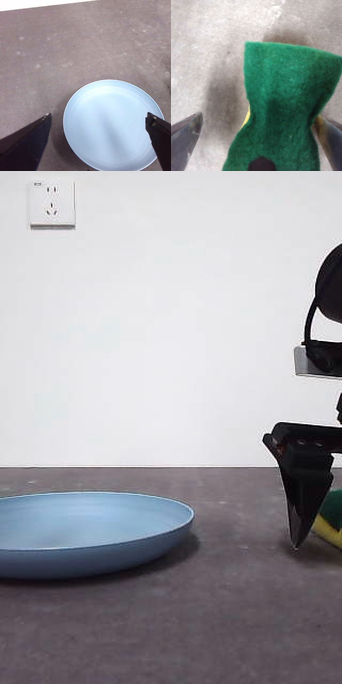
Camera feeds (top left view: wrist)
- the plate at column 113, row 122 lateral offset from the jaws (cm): right 3
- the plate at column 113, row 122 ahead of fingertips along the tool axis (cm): 17
